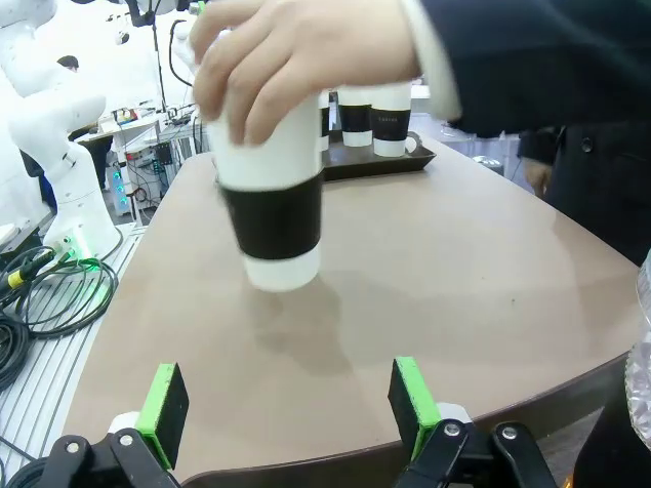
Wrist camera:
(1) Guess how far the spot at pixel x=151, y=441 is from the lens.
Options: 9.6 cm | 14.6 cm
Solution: 9.6 cm
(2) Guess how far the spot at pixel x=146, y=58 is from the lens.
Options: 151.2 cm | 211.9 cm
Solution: 211.9 cm
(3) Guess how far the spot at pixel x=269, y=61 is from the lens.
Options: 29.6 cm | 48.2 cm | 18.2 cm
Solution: 18.2 cm
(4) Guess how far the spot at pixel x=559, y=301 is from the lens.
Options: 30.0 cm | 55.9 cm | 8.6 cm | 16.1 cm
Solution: 30.0 cm
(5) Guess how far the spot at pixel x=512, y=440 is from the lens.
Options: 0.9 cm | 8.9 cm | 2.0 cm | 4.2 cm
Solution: 8.9 cm
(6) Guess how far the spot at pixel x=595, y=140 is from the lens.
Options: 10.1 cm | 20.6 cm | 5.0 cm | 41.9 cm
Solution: 41.9 cm
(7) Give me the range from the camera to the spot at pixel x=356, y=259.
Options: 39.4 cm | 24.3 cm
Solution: 39.4 cm
